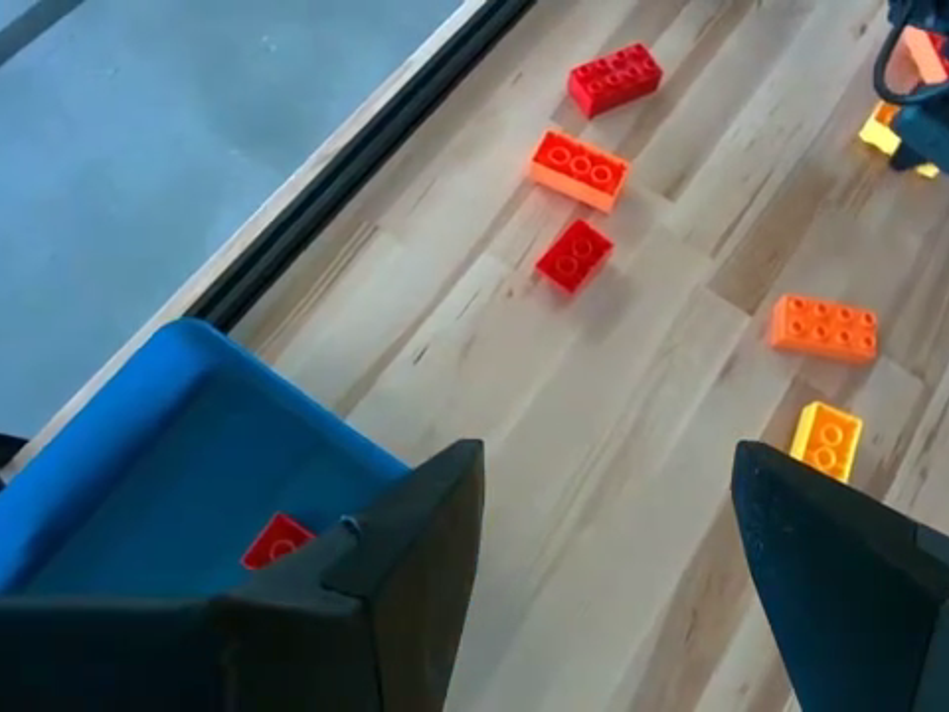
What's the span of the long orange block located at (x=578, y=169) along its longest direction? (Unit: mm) 67
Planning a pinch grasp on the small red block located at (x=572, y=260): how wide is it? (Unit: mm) 46
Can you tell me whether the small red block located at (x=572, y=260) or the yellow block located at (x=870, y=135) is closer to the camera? small red block
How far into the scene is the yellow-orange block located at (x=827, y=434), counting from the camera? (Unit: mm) 403
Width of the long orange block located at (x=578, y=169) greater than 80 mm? no
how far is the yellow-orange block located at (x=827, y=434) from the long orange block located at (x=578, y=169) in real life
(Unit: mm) 243
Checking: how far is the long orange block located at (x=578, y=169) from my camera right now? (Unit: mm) 449
